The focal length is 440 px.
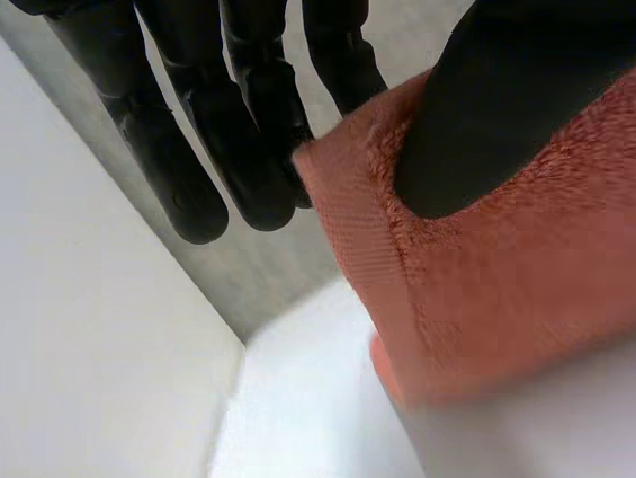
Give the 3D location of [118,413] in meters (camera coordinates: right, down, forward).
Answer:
(-0.178, 0.156, 0.395)

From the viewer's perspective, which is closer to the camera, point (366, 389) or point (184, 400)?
point (366, 389)

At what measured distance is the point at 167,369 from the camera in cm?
48.8

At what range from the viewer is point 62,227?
0.481m

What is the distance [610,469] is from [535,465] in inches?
1.36

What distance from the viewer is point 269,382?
519mm

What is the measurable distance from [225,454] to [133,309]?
19.0 centimetres

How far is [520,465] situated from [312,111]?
1.673 feet

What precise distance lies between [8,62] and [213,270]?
0.385m

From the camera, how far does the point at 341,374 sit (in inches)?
17.18

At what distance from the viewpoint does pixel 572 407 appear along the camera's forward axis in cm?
24.4

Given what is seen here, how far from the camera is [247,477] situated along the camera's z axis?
38.8 cm

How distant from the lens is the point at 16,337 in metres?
0.353

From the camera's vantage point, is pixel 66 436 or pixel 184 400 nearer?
pixel 66 436

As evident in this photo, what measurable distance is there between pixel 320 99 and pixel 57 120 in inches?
14.21

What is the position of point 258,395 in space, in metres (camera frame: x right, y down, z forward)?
(-0.068, 0.179, 0.508)

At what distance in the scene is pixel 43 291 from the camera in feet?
1.325

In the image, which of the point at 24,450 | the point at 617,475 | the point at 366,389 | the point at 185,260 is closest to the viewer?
the point at 617,475

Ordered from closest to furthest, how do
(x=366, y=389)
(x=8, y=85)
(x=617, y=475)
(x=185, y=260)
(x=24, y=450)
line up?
(x=617, y=475), (x=24, y=450), (x=366, y=389), (x=8, y=85), (x=185, y=260)

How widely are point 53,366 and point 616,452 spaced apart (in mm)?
395

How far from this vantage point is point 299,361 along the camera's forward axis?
51.7cm

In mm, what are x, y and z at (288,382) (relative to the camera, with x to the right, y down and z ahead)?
(-32, 159, 489)

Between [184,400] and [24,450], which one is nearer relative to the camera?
[24,450]
